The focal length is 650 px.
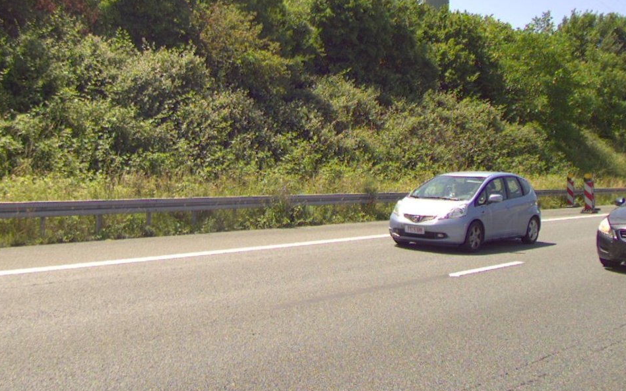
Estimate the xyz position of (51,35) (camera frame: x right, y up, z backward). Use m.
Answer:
(-8.99, 5.32, -21.43)

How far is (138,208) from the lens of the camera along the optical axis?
47.2 ft

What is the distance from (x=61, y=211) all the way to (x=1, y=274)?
4.65m

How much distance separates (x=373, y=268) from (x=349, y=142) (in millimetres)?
16298

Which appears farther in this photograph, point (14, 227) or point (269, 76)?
point (269, 76)

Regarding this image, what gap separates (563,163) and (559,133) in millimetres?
6932

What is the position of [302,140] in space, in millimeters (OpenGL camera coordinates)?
(-460, 2058, -25436)

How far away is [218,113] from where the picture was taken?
21.7 metres

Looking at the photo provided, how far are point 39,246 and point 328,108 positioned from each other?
60.8 ft

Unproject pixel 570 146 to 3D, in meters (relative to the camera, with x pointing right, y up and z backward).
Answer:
(16.96, 3.22, -46.64)

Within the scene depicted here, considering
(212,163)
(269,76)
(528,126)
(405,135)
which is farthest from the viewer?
(528,126)

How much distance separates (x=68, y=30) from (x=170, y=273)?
1568cm

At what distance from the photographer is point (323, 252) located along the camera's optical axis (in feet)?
38.7

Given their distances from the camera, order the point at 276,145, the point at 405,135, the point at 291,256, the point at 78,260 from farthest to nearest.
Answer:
1. the point at 405,135
2. the point at 276,145
3. the point at 291,256
4. the point at 78,260

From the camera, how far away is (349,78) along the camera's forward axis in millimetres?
34903

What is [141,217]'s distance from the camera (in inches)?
580

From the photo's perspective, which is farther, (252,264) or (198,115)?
(198,115)

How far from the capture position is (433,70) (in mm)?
39423

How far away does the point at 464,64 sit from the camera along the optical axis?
4079 centimetres

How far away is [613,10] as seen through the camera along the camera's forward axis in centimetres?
6668

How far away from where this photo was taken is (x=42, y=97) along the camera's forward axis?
18740mm

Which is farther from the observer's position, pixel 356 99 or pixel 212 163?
pixel 356 99

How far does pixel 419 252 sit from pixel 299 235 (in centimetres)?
330
